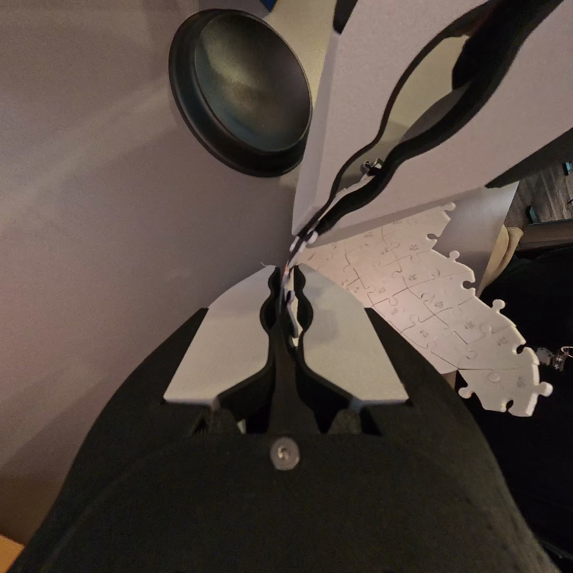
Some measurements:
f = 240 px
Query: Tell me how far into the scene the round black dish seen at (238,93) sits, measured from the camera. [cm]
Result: 13
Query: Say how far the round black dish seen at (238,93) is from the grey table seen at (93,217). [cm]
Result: 10
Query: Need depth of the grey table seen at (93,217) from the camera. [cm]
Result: 11
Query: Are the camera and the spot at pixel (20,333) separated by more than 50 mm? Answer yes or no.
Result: Yes.
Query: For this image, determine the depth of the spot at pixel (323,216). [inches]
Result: 4
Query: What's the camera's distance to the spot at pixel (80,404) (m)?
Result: 0.12
